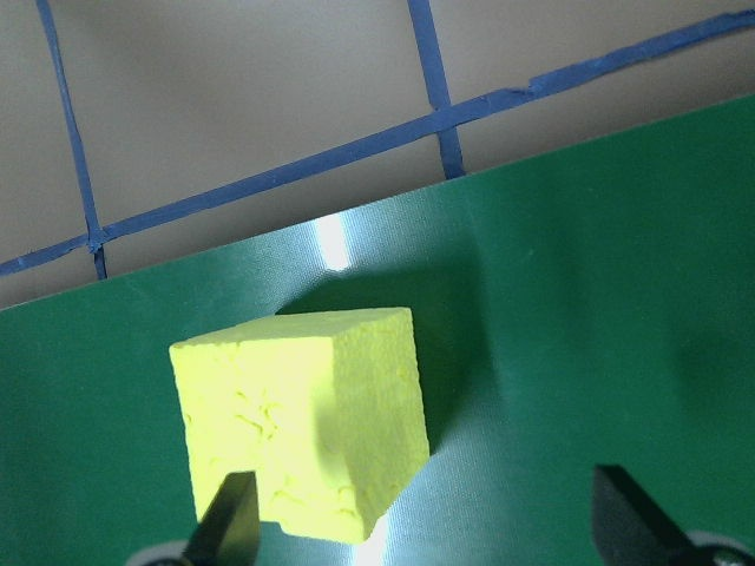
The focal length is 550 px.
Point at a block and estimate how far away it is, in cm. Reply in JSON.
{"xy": [300, 430], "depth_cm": 16.0}
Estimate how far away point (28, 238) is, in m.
0.385
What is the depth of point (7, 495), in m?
0.306
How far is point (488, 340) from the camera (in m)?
0.195
